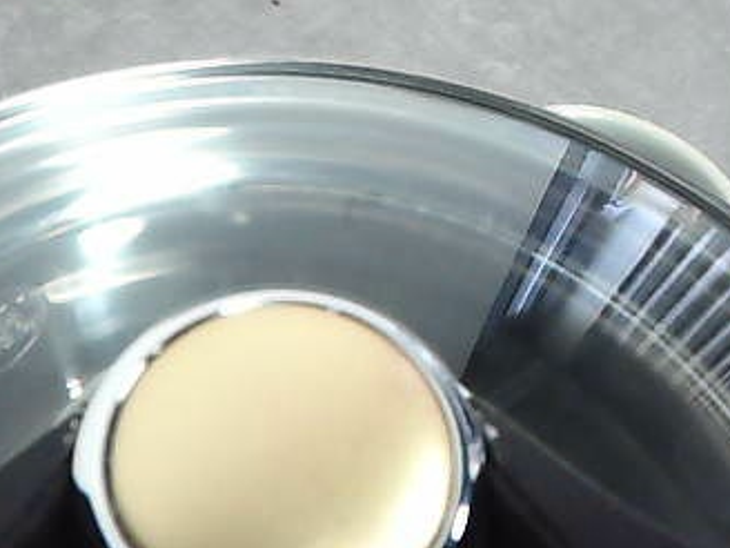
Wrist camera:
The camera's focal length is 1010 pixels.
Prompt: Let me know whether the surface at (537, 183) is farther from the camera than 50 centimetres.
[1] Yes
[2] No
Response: [2] No

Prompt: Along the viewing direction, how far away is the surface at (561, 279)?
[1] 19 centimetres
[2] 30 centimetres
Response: [1] 19 centimetres

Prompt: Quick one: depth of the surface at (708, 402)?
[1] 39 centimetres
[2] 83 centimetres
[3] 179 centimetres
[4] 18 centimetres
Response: [4] 18 centimetres

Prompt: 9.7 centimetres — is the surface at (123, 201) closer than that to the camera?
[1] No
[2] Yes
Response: [1] No

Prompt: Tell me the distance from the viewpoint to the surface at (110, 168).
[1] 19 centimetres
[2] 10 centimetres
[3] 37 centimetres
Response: [1] 19 centimetres

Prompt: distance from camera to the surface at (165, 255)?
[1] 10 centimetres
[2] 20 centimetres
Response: [2] 20 centimetres

